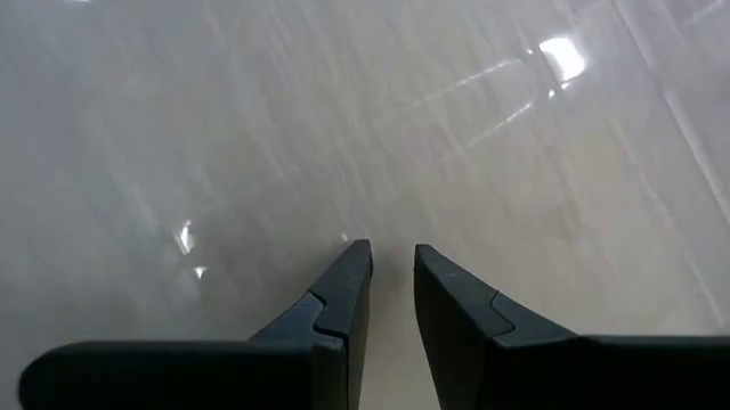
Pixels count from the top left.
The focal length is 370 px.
Query: What is the distance between the camera and pixel (134,150) in centimeters?
Result: ~9.5 cm.
Query: distance camera pixel (504,283)
In centimeters, please.
Result: ~12.1 cm.
Query: what depth is pixel (586,300) at
In centimeters, please.
Result: ~12.9 cm.
Query: Estimate how far from the lens pixel (121,261) is. In centimeters, please.
Result: ~9.2 cm.
Query: Find the distance between pixel (56,207) and the camera. In centimeters, please.
Result: ~8.9 cm.
Query: Could you estimate how far pixel (127,252) is from the camera in centimeters?
Result: ~9.3 cm.
